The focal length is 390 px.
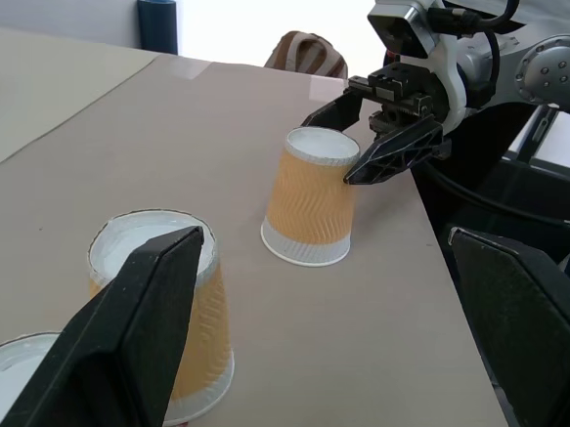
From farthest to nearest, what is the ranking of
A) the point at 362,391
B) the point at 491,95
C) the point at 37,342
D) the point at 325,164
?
the point at 491,95, the point at 325,164, the point at 362,391, the point at 37,342

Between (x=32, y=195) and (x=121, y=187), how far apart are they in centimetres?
6.8

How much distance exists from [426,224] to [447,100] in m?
0.11

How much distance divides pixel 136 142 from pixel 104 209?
12.5 centimetres

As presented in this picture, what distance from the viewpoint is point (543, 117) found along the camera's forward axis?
117.3cm

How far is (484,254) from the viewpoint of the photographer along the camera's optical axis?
3.30 inches

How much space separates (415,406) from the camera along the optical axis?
0.20m

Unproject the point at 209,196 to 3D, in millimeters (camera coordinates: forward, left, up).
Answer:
(344, 66, 15)

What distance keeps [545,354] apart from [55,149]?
428 mm

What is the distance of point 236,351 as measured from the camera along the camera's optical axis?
0.726 ft

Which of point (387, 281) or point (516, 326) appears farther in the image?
point (387, 281)

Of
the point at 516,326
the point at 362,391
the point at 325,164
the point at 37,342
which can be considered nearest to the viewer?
the point at 516,326

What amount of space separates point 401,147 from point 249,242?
0.434ft

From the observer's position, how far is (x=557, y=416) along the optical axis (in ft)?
0.21

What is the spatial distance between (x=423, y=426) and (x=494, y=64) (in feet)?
0.88

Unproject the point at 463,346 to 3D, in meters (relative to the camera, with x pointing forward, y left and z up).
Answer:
(0.240, -0.113, -0.084)

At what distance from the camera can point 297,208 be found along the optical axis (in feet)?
0.90

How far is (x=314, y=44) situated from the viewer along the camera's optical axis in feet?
4.24

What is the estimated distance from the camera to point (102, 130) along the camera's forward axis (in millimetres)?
427

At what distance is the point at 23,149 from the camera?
1.231ft

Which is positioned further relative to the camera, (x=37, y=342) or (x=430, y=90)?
(x=430, y=90)

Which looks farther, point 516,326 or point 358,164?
point 358,164

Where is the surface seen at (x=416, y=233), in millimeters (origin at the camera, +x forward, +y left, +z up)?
(334, -114, -17)
